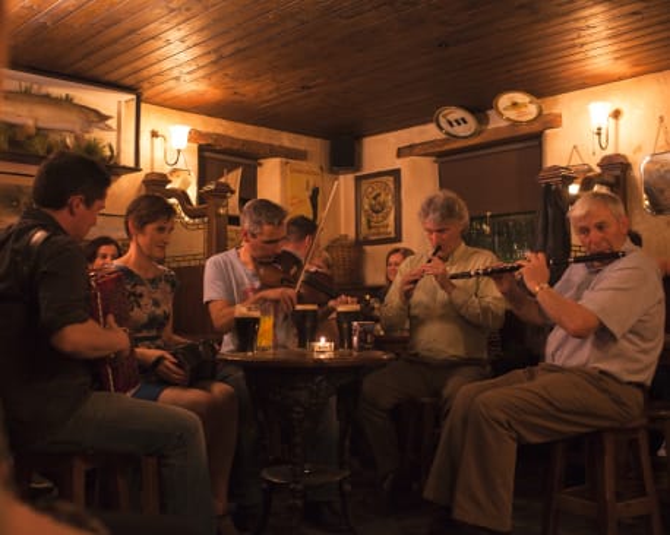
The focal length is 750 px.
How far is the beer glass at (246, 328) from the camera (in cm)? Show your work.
Endpoints: (245, 304), (243, 352)
True size ≈ 19.3 cm
Size in the image = √((245 − 243)² + (352 − 304)²) = 48 px
Distance = focal length × true size ÷ size in the image = 750 × 19.3 ÷ 48 = 301.6 cm
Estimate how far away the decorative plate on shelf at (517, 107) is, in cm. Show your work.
Endpoints: (493, 107), (541, 107)
True size ≈ 39.0 cm
Size in the image = 541 − 493 = 48 px
Distance = focal length × true size ÷ size in the image = 750 × 39.0 ÷ 48 = 609.4 cm
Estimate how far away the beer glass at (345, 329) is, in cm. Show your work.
Endpoints: (347, 303), (347, 349)
True size ≈ 20.0 cm
Size in the image = 349 − 303 = 46 px
Distance = focal length × true size ÷ size in the image = 750 × 20.0 ÷ 46 = 326.1 cm
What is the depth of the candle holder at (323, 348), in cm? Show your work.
Endpoints: (311, 345), (334, 345)
True size ≈ 9.7 cm
Size in the image = 334 − 311 = 23 px
Distance = focal length × true size ÷ size in the image = 750 × 9.7 ÷ 23 = 316.3 cm
